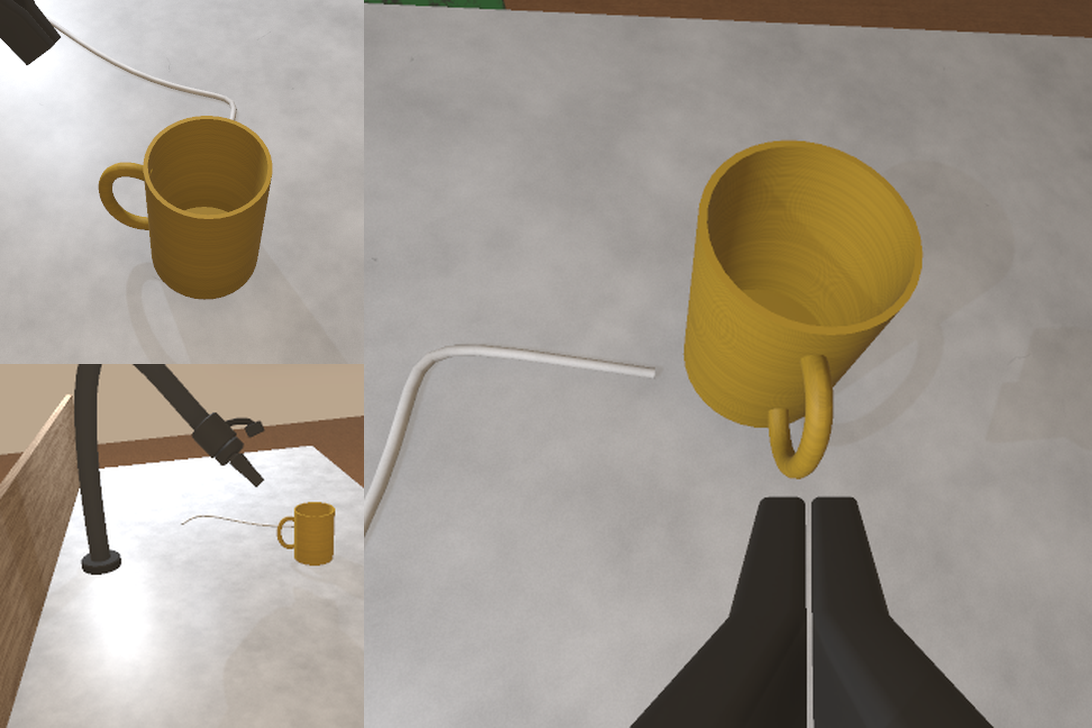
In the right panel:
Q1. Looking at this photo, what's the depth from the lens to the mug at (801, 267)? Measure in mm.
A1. 272 mm or so.

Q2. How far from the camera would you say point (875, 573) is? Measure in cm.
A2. Approximately 7.2 cm.

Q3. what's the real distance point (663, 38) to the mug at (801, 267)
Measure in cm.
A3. About 21.5 cm apart.

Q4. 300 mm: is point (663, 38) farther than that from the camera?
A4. Yes

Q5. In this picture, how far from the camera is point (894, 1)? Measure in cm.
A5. That's 171.0 cm.

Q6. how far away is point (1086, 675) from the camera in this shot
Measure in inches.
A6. Maybe 9.5 in.

